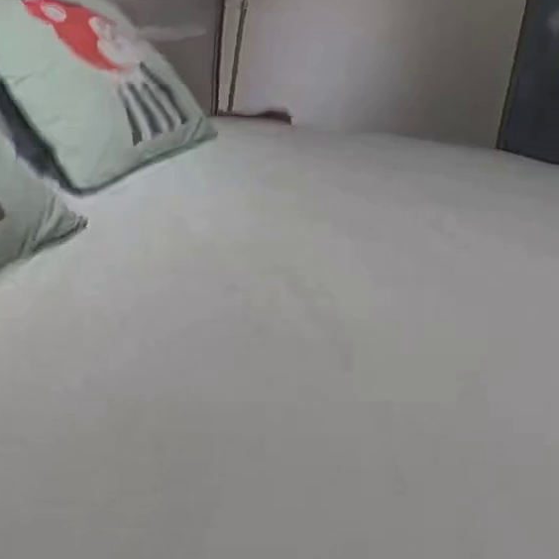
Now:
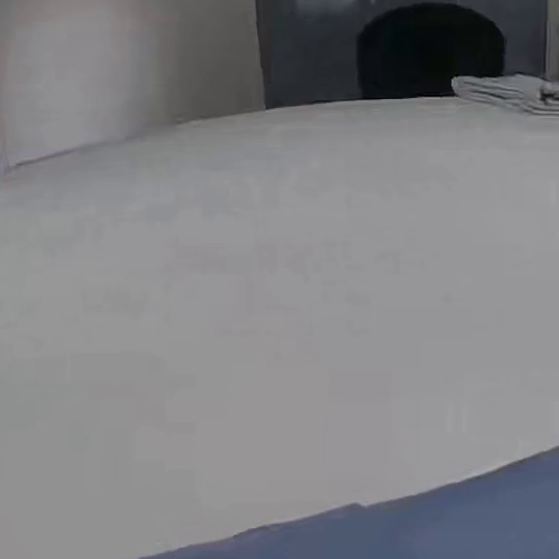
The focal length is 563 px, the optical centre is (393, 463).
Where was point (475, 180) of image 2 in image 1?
out of view
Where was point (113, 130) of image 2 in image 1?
[350, 108]
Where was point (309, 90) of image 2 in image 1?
[544, 134]
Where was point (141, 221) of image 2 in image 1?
out of view
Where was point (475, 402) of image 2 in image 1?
out of view
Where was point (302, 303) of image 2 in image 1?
out of view
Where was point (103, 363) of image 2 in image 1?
out of view
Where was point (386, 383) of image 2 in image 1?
out of view
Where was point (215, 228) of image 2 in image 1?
out of view
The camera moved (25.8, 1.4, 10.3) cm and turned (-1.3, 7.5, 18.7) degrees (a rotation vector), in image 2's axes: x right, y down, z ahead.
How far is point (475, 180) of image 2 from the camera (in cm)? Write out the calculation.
Same point in image 1: out of view, so can't triangulate
Estimated depth ≈ 45.0 cm
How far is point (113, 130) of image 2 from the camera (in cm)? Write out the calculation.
Same point in image 1: (350, 108)
Lens distortion: too large to triangulate
Estimated depth ≈ 208.6 cm
